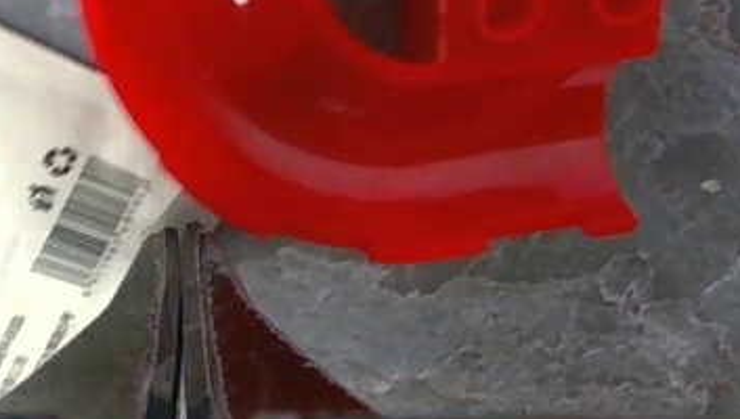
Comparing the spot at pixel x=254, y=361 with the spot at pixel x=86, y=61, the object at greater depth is the spot at pixel x=86, y=61.
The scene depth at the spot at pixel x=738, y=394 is 20.0 centimetres.
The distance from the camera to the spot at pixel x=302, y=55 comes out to 12.8 centimetres.
